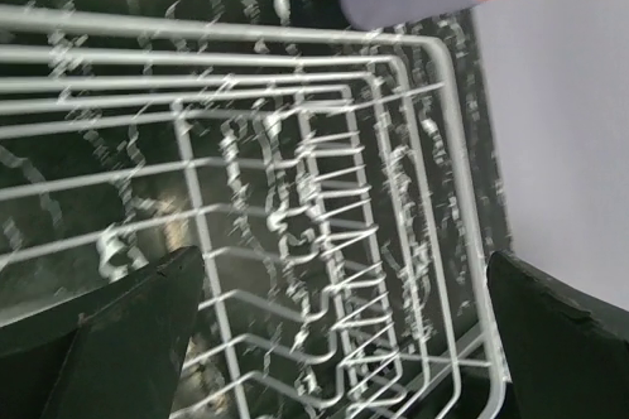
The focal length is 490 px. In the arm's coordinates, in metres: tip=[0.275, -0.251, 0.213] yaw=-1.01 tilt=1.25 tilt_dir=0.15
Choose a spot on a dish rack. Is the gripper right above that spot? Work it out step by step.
Dish rack: at (277, 149)
Spot straight below the gripper: (78, 269)
Offset right in the image ~ 0.141 m
Offset up in the image ~ 0.102 m
Image right, in the arm's axes = (cos(yaw), sin(yaw)) = (cos(-1.01), sin(-1.01)) = (0.532, -0.847)
Image up, in the arm's axes = (-sin(yaw), cos(yaw)) = (0.847, 0.532)
Move = offset right * image right + offset up * image up = 0.141 * (0.532, -0.847) + 0.102 * (0.847, 0.532) = (0.161, -0.065) m
Goal = tip + move = (0.275, -0.251) + (0.161, -0.065) = (0.436, -0.316) m
Length of the move = sqrt(0.161**2 + (-0.065)**2) = 0.174 m
Lined up (within 0.02 m)? 0.174 >= 0.02, so no
